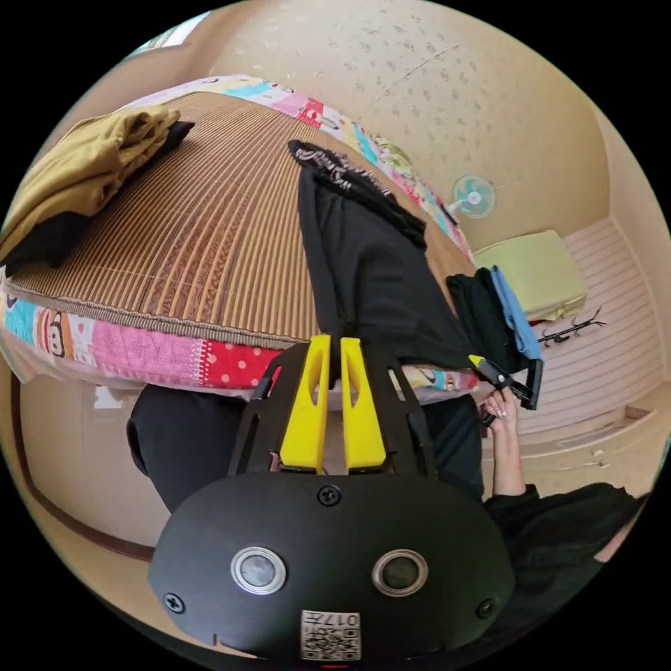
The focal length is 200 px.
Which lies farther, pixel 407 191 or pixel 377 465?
pixel 407 191

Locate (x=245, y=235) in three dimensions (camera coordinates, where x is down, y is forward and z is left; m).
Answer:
(-0.140, 0.222, 0.122)

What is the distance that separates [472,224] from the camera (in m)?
1.565

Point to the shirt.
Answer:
(370, 272)

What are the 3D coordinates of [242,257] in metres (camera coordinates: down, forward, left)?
(-0.103, 0.212, 0.117)

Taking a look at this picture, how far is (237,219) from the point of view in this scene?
221 mm

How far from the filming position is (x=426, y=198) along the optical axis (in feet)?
3.406

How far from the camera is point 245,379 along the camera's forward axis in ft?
0.627

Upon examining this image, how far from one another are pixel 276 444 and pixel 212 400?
0.178 m

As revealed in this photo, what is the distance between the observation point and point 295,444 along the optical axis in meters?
0.065

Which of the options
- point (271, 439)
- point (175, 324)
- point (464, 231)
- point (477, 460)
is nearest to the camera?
point (271, 439)

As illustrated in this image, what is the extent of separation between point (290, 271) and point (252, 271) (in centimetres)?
5.2

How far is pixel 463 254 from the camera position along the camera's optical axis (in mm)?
1123

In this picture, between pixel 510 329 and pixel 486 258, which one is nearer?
pixel 510 329

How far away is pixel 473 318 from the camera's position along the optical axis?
57.5 centimetres

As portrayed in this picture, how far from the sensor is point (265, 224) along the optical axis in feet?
0.803

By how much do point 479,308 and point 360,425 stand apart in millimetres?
696

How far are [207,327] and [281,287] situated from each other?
10.1cm
